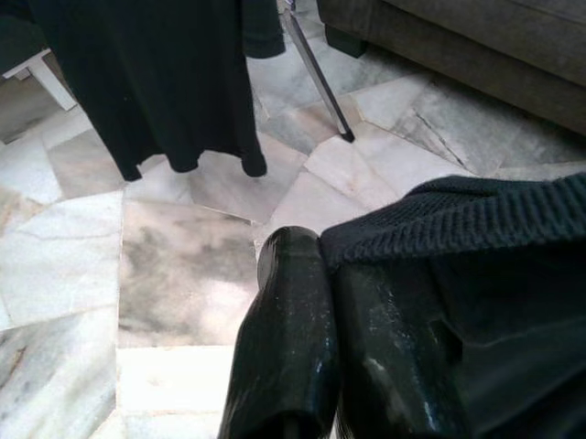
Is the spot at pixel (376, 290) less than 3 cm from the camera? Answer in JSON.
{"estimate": false}
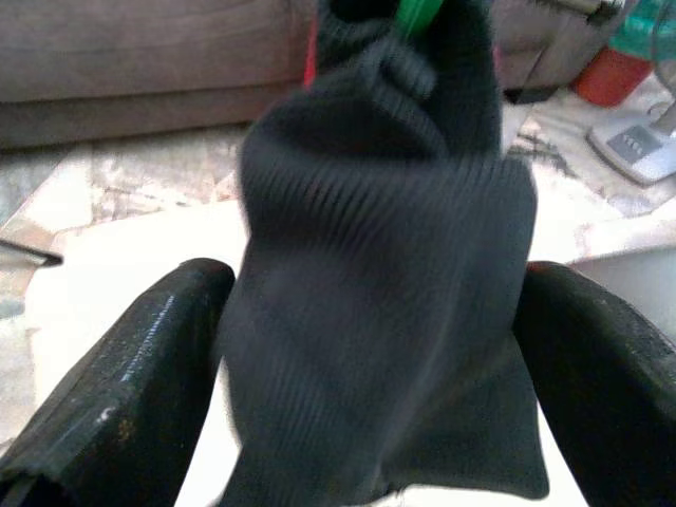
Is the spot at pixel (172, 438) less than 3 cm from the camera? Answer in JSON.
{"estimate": false}
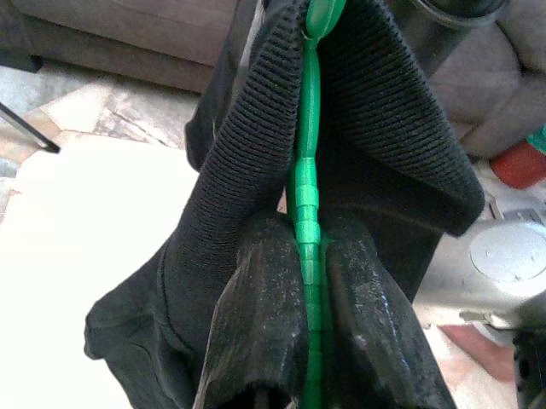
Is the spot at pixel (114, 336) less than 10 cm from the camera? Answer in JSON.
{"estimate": false}
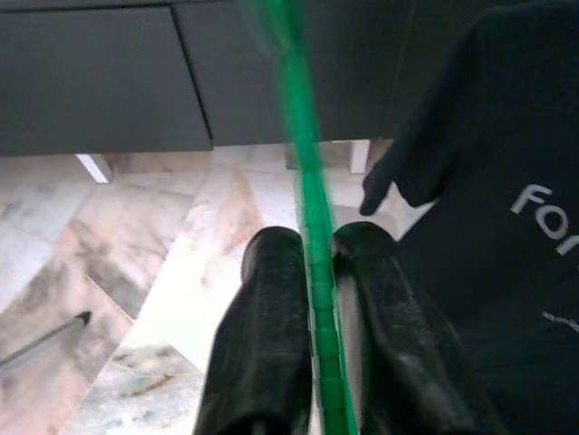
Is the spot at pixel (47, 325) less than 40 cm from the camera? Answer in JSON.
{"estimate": false}
